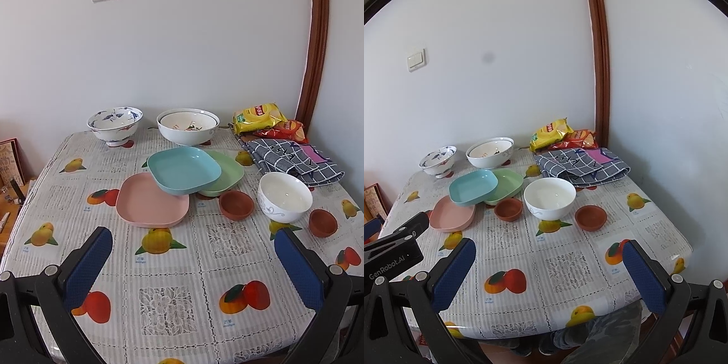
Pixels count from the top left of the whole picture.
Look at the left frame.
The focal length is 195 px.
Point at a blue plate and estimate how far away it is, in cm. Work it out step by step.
Position in the image: (183, 168)
Edges: (153, 177), (217, 162)
Span in pixels = √((217 - 153)² + (177 - 162)²) = 66 px
Real span ≈ 14.3 cm
Depth = focal length × real span / span in pixels = 195 × 14.3 / 66 = 42.2 cm
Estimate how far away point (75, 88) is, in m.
0.565
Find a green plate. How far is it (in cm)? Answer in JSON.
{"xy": [226, 174], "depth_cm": 48.0}
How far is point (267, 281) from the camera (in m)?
0.272
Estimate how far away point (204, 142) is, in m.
0.618
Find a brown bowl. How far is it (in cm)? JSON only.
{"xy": [235, 204], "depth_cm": 39.4}
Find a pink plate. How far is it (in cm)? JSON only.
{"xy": [146, 206], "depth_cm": 38.6}
